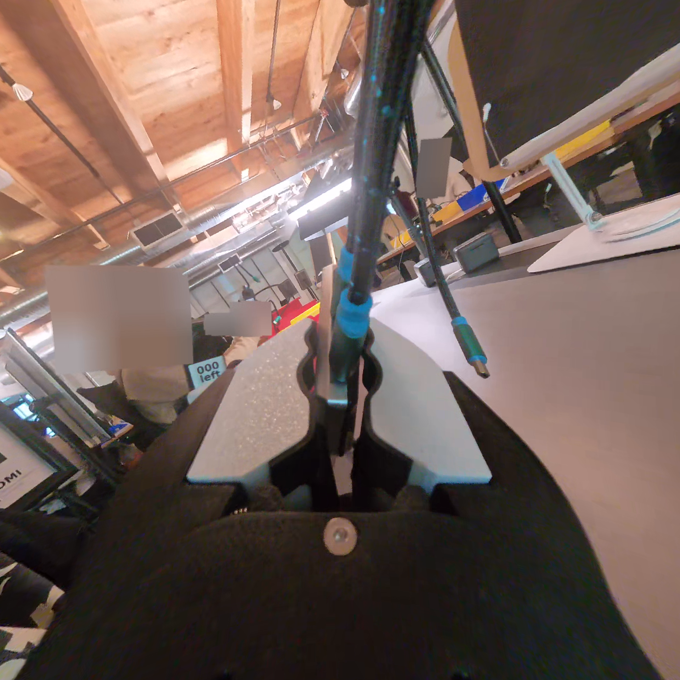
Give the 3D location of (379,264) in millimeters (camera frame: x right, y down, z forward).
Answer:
(455, -863, 3255)

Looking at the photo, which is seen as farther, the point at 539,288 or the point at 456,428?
the point at 539,288

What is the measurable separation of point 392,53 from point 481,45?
0.531 m

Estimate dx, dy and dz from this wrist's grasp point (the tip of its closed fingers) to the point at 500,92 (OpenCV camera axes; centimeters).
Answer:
(22.3, -33.3, 24.9)

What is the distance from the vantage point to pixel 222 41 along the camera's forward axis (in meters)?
2.868

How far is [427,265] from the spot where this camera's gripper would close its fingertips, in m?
0.620

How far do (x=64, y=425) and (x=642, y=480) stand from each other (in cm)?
97.8

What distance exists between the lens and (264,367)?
0.314ft

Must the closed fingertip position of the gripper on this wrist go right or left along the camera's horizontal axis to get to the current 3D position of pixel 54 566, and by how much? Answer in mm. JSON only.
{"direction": "left", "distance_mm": 296}

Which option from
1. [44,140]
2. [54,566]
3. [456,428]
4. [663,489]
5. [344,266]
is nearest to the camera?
[456,428]

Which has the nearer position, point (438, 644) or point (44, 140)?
point (438, 644)

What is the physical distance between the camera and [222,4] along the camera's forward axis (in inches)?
99.54

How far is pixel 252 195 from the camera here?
185.11 inches

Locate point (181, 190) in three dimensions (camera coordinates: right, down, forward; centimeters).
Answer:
(-260.9, -246.9, 469.7)

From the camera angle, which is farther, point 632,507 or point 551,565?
point 632,507

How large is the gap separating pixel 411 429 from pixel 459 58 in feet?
1.971

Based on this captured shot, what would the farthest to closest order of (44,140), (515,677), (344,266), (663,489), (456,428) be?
(44,140)
(663,489)
(344,266)
(456,428)
(515,677)

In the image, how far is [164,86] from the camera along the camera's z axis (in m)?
3.031

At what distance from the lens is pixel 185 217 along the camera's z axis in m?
4.370

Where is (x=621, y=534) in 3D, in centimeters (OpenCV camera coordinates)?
(12.6, 8.8, 12.8)

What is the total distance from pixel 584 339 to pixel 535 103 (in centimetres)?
31.8

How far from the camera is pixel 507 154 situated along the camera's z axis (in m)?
0.402

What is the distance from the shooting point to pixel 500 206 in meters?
1.442

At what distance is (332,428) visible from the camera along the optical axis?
0.358ft

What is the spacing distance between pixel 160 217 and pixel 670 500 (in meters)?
5.195

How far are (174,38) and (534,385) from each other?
13.431 ft

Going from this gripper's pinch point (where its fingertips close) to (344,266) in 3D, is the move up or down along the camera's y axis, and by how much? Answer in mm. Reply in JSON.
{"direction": "up", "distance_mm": 17}
